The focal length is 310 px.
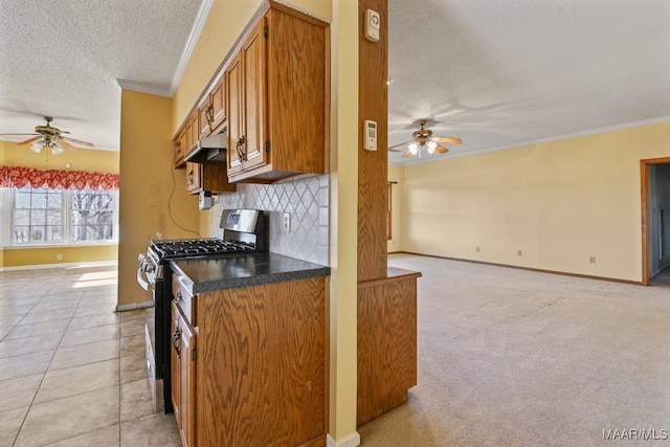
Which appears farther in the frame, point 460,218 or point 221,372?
point 460,218

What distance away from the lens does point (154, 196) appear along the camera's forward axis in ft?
13.0

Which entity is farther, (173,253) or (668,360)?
(668,360)

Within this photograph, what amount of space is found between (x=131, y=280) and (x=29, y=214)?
4.55 metres

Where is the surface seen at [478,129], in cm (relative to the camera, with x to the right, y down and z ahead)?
(254, -166, 543)

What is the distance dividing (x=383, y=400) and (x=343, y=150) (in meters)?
1.41

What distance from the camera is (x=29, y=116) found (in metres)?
4.86

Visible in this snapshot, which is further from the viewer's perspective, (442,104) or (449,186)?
(449,186)

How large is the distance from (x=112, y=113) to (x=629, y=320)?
7.33 metres

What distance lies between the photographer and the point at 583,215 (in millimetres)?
5516

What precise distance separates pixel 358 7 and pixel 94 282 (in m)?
5.88

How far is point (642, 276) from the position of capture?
496 centimetres

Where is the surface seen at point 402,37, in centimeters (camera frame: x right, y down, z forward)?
(59, -162, 267)

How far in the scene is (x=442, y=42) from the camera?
9.03 feet

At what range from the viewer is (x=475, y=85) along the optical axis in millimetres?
3605

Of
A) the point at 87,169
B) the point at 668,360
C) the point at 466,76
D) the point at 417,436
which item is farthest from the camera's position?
the point at 87,169

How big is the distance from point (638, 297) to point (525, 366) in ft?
11.1

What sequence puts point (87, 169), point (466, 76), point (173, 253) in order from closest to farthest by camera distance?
point (173, 253), point (466, 76), point (87, 169)

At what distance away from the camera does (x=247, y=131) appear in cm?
164

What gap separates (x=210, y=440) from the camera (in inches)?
47.8

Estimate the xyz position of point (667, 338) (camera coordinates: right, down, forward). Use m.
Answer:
(3.04, 1.05, 2.81)

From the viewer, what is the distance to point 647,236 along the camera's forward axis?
4.91 meters

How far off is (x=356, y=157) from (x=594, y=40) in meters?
2.77
